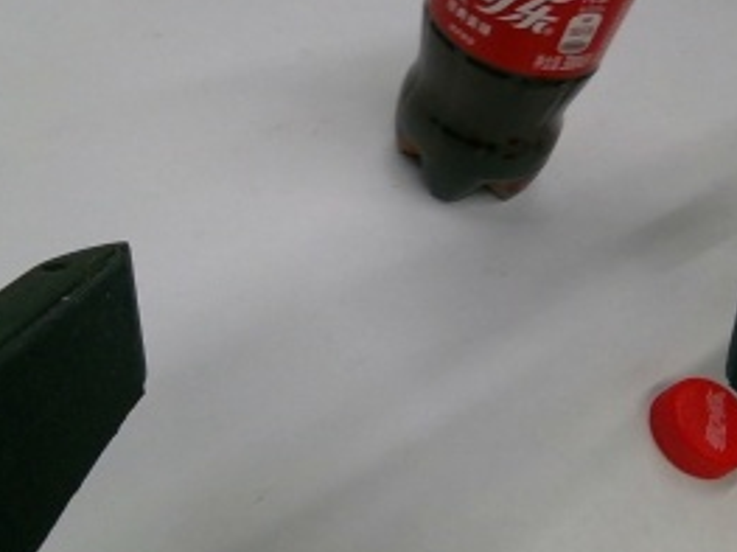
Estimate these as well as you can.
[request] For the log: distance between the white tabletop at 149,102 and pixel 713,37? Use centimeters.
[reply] Somewhere around 31.3 centimeters.
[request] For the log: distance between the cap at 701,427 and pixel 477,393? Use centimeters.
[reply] Somewhere around 7.0 centimeters.
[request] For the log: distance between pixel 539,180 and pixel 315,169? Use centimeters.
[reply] Somewhere around 9.3 centimeters.
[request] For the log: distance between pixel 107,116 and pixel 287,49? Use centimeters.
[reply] Somewhere around 8.4 centimeters.
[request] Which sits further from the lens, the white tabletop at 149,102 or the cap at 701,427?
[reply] It would be the white tabletop.
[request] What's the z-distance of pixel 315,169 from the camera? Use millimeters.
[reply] Around 234 millimeters.
